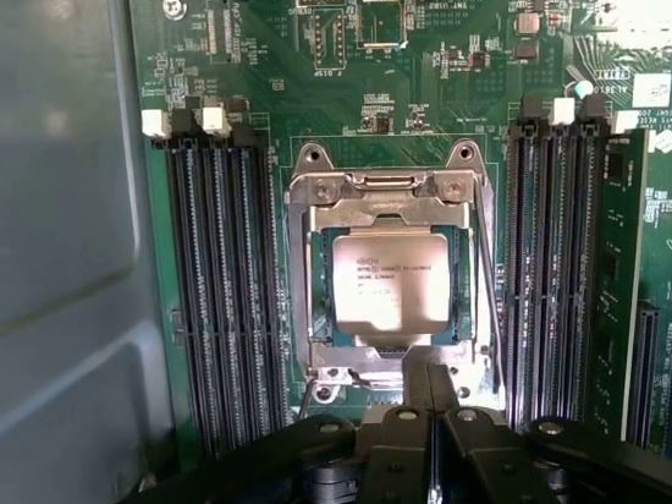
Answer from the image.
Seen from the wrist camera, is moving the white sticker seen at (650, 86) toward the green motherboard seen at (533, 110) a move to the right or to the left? left
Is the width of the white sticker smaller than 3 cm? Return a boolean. true
